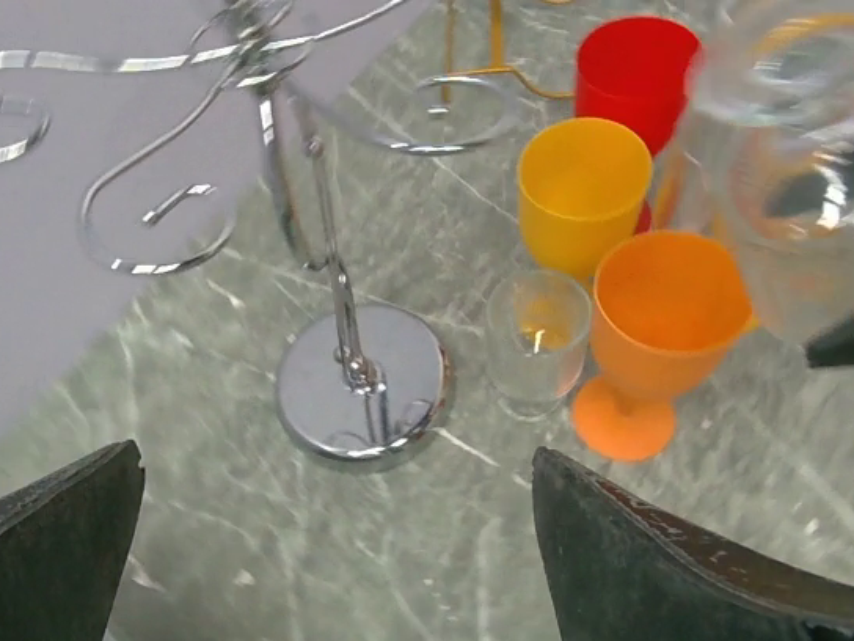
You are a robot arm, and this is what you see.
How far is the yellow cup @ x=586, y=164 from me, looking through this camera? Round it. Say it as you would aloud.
Forty-six centimetres.
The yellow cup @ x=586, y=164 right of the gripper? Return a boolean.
True
